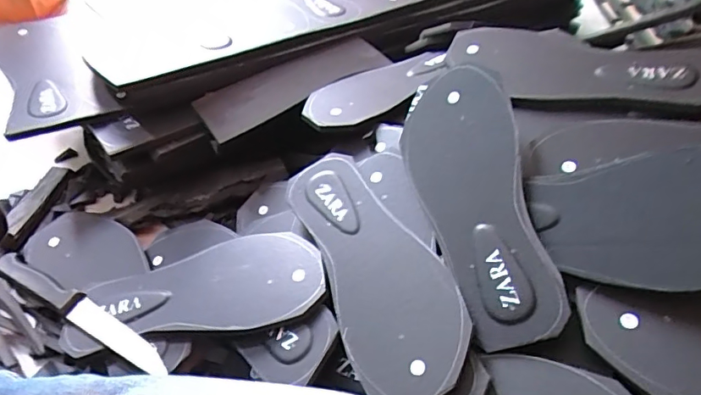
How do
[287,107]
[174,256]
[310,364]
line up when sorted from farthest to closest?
[287,107] > [174,256] > [310,364]

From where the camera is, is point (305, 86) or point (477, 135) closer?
point (477, 135)

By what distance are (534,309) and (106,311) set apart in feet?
1.239

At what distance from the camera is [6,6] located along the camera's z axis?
86.9 centimetres

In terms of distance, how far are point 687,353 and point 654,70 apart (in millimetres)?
252

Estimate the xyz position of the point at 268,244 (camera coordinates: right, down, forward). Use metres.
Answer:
(-0.079, 0.046, 0.469)

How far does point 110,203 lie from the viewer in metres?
0.601

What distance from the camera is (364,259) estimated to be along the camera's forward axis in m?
0.430

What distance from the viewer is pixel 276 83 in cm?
57.7

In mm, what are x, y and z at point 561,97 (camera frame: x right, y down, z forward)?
(194, -92, 444)

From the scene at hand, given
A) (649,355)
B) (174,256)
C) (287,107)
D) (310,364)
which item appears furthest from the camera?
(287,107)

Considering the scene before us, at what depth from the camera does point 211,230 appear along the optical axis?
51.9cm

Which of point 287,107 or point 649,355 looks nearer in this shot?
point 649,355

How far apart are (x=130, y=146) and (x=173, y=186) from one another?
0.259 ft

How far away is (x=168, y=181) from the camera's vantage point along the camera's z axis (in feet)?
1.898

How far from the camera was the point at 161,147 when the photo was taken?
0.532 m

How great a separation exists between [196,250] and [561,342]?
34.9 centimetres

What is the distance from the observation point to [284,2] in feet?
2.189

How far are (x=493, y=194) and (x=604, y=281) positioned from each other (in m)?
0.105

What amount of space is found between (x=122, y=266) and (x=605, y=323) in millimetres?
456

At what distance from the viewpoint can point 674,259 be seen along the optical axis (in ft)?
1.112

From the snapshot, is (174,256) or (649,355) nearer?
(649,355)

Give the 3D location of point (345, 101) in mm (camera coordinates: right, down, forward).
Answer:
(-5, -111, 558)
